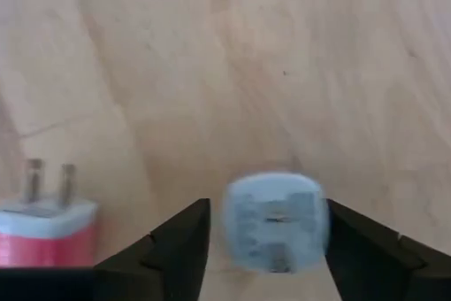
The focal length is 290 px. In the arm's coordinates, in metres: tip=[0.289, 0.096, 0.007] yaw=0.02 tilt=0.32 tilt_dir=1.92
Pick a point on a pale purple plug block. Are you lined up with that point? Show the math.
Pale purple plug block: pixel (271, 220)
Where the gripper would land: (264, 209)
Gap right in the picture ≈ 0.003 m
Gap up in the picture ≈ 0.001 m
Picture right, in the arm's axes = (cos(yaw), sin(yaw)) = (cos(0.02), sin(0.02)) = (1.000, 0.020)
Picture up, in the arm's axes = (-sin(yaw), cos(yaw)) = (-0.020, 1.000)
Move = gap right · picture right + gap up · picture up = 0.003 · (1.000, 0.020) + 0.001 · (-0.020, 1.000) = (0.003, 0.001) m
New position = tip + move = (0.289, 0.096) + (0.003, 0.001) = (0.292, 0.097) m
Length of the move = √(0.003² + 0.001²) = 0.003 m
Lined up (within 0.02 m)? 0.003 < 0.02, so yes
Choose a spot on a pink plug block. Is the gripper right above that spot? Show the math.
Pink plug block: pixel (40, 232)
Where the gripper would land: (264, 209)
Gap right in the picture ≈ -0.072 m
Gap up in the picture ≈ -0.005 m
Picture right, in the arm's axes = (cos(yaw), sin(yaw)) = (cos(0.02), sin(0.02)) = (1.000, 0.020)
Picture up, in the arm's axes = (-sin(yaw), cos(yaw)) = (-0.020, 1.000)
Move = gap right · picture right + gap up · picture up = -0.072 · (1.000, 0.020) + (-0.005) · (-0.020, 1.000) = (-0.072, -0.006) m
New position = tip + move = (0.289, 0.096) + (-0.072, -0.006) = (0.217, 0.090) m
Length of the move = √((-0.072)² + (-0.006)²) = 0.072 m
Lined up (within 0.02 m)? 0.072 ≥ 0.02, so no
